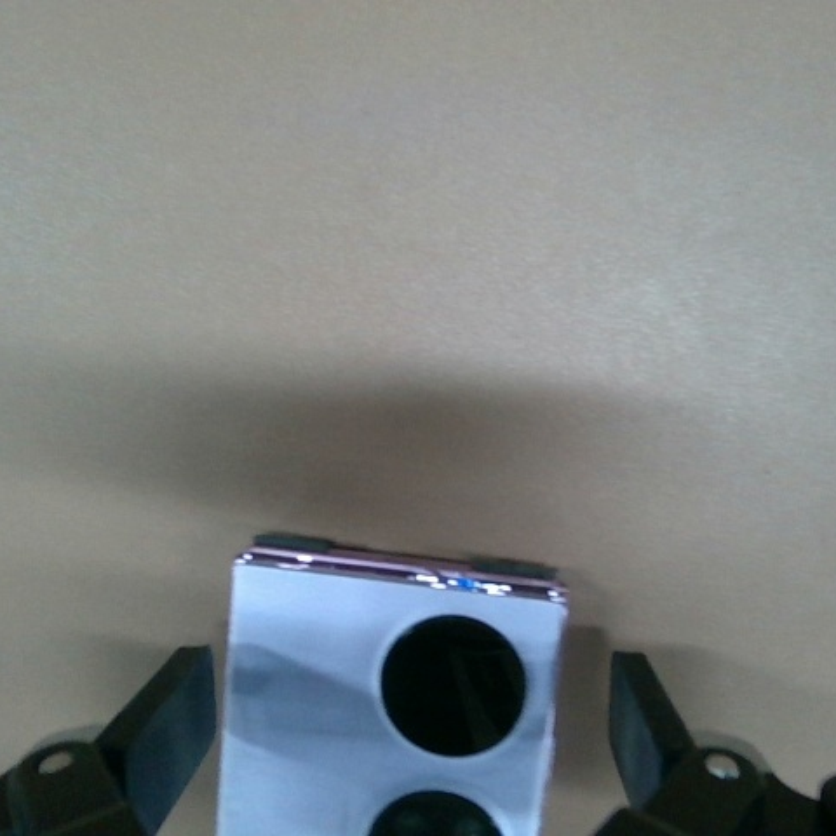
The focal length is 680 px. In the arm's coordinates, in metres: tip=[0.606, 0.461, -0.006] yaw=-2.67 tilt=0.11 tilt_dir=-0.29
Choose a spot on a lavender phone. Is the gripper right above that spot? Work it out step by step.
Lavender phone: at (394, 692)
Where the gripper would land: (418, 666)
Gap right in the image ≈ -0.003 m
Gap up in the image ≈ 0.000 m
Image right, in the arm's axes = (cos(yaw), sin(yaw)) = (cos(-2.67), sin(-2.67)) = (-0.891, -0.454)
Image up, in the arm's axes = (-sin(yaw), cos(yaw)) = (0.454, -0.891)
Move = gap right * image right + gap up * image up = -0.003 * (-0.891, -0.454) + 0.000 * (0.454, -0.891) = (0.003, 0.001) m
Target = tip + move = (0.606, 0.461) + (0.003, 0.001) = (0.609, 0.462) m
Length of the move = sqrt(0.003^2 + 0.001^2) = 0.003 m
Lined up (within 0.02 m)? 0.003 < 0.02, so yes
